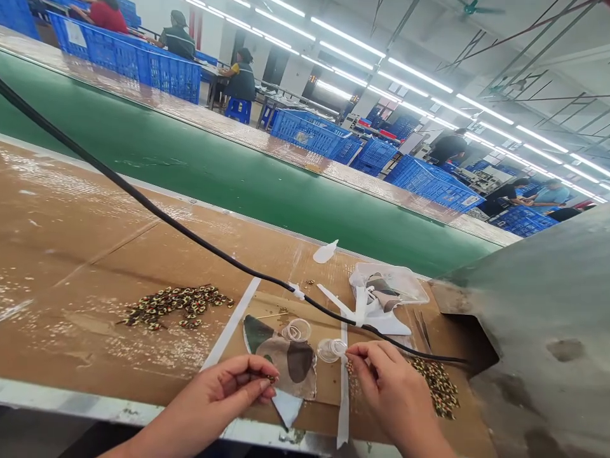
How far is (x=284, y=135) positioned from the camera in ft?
4.090

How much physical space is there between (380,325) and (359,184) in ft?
2.952

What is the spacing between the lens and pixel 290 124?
119.3 cm

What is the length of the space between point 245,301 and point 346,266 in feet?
0.860

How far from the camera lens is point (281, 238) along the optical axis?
501mm

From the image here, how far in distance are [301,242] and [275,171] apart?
1.543 feet

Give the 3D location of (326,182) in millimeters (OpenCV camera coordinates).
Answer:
(100, -285, 928)

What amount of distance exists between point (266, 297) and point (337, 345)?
0.150 meters

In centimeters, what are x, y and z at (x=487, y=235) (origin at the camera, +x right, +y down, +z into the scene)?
(116.8, 5.2, 124.9)

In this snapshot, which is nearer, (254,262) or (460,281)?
(254,262)

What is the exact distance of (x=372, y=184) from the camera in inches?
46.21

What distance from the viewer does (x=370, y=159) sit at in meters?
2.913

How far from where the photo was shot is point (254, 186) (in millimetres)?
662

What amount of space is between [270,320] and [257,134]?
1.272m

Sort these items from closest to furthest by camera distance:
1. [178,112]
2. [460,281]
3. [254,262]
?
[254,262] → [460,281] → [178,112]

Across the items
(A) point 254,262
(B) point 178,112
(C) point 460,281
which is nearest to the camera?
(A) point 254,262

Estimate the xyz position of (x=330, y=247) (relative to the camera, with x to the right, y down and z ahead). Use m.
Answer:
(0.057, 0.054, 0.444)

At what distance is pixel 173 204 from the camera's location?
1.526ft

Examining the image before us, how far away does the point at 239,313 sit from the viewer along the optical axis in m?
0.321

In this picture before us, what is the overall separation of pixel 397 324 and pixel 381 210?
65.8 cm

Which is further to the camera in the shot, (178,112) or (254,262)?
(178,112)

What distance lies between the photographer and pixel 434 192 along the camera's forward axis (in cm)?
142.0
